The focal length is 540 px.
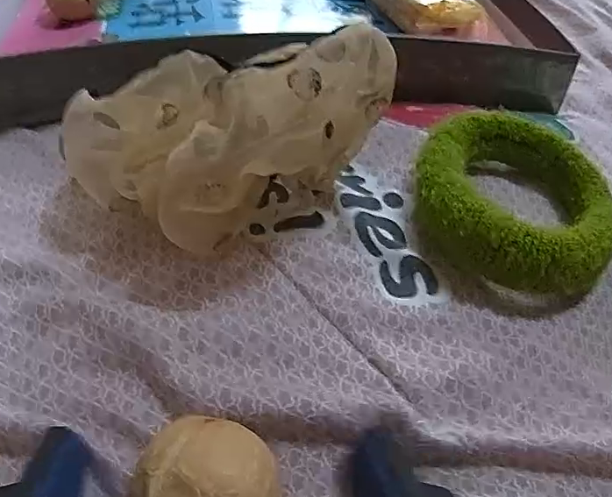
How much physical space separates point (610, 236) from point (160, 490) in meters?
0.149

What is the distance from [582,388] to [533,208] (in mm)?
72

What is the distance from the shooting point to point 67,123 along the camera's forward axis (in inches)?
5.81

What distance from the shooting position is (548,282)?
0.476 feet

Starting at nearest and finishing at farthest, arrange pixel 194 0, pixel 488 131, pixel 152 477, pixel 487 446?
pixel 152 477 < pixel 487 446 < pixel 488 131 < pixel 194 0

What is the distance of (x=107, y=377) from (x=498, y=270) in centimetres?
10.9

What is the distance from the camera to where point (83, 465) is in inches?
4.06

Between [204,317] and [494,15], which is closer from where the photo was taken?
[204,317]

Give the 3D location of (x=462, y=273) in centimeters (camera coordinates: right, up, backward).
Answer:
(4.8, -0.7, -16.0)

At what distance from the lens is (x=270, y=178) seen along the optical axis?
13.8 centimetres

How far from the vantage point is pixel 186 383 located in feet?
0.411

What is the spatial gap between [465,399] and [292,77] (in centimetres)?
8.8

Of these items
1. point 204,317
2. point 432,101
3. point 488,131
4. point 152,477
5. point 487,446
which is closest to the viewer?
point 152,477

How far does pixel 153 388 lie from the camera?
124 millimetres

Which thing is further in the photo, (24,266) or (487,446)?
(24,266)

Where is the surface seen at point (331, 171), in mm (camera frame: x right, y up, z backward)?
(8, 23, -163)

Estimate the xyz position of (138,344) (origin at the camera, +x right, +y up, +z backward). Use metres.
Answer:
(-0.043, -0.024, -0.132)

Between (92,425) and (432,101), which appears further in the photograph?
(432,101)

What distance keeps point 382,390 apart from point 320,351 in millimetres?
19

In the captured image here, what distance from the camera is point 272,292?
150 millimetres

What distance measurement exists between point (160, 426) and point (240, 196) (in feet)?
0.193

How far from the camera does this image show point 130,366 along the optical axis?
0.418ft

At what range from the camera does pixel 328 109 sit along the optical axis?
0.428 feet
